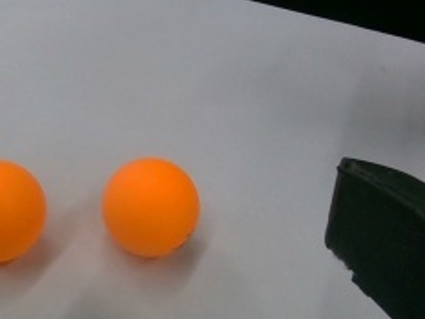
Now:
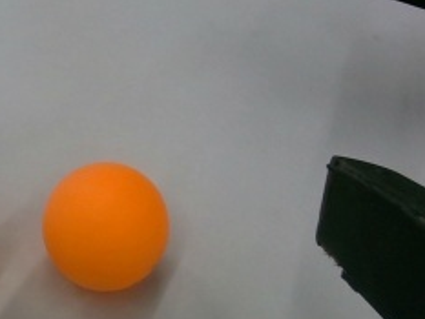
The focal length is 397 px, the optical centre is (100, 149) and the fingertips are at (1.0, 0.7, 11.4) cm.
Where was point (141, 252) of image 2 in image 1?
[177, 226]
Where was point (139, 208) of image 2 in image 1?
[175, 193]
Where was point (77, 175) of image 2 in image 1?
[127, 167]
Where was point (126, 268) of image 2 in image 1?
[166, 239]
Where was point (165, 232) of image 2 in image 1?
[196, 211]
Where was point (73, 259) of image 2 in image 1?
[125, 232]
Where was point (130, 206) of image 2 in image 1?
[169, 187]
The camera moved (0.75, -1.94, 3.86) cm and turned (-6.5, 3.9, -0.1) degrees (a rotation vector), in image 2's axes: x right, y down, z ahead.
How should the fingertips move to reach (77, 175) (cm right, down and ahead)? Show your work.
Match in image 1: (127, 167)
Lens distortion: small
Without the rotation = (127, 167) rotated by (6.5, -3.9, 0.1) degrees = (100, 122)
Shift in y = 122 - 175 = -53 px
Pixels from centre = 122 - 149 = -27 px
Depth = (focal length * move down - pixels from centre * move ahead) / shift = (397 * (-1.94) - (-27) * 3.86) / (-53) = (-770.18 - (-104.22)) / (-53) = -665.96 / (-53) = 12.6 cm
Right of the camera = (x - centre x) * depth / focal length = (77 - 100) * 12.6 / 397 = -0.7 cm
Down from the camera = (y - centre y) * depth / focal length = (175 - 149) * 12.6 / 397 = 0.8 cm
From the fingertips = (right, down, depth) - fingertips = (-0.7, 0.8, 12.6) - (1.0, 0.7, 11.4) = (-1.7, 0.1, 1.2) cm
If I closed now, would that point be between the fingertips? maybe
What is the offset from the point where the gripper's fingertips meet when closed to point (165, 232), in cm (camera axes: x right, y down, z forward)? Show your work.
Match in image 1: (196, 211)
Lens distortion: small
Without the rotation = (196, 211) rotated by (6.5, -3.9, 0.1) degrees = (167, 165)
Shift in y = 165 - 232 = -67 px
Pixels from centre = 165 - 149 = 16 px
Depth = (focal length * move down - pixels from centre * move ahead) / shift = (397 * (-1.94) - 16 * 3.86) / (-67) = (-770.18 - 61.76) / (-67) = -831.94 / (-67) = 12.4 cm
Right of the camera = (x - centre x) * depth / focal length = (165 - 100) * 12.4 / 397 = 2.0 cm
Down from the camera = (y - centre y) * depth / focal length = (232 - 149) * 12.4 / 397 = 2.6 cm
From the fingertips = (right, down, depth) - fingertips = (2.0, 2.6, 12.4) - (1.0, 0.7, 11.4) = (1.0, 1.9, 1.0) cm
If I closed now, would that point be between the fingertips? no
